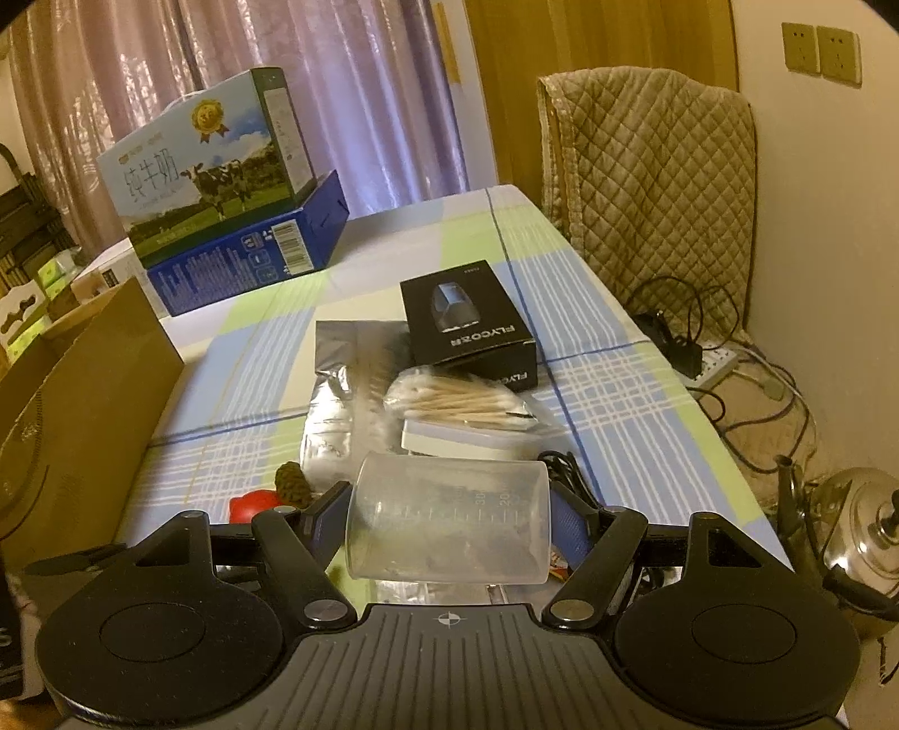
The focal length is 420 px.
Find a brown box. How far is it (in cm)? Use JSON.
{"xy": [119, 391], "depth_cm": 31.1}
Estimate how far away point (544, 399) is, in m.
0.292
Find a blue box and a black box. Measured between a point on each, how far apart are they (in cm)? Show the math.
Blue box: at (291, 244), depth ≈ 50.4 cm
Black box: at (466, 325), depth ≈ 29.6 cm
Difference across the image ≈ 26.2 cm
Depth difference = 50.4 - 29.6 = 20.8 cm
Distance = √(difference across the image² + depth difference²) = √(26.2² + 20.8²) = 33.5 cm
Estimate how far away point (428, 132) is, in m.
1.262
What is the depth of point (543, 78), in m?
0.504
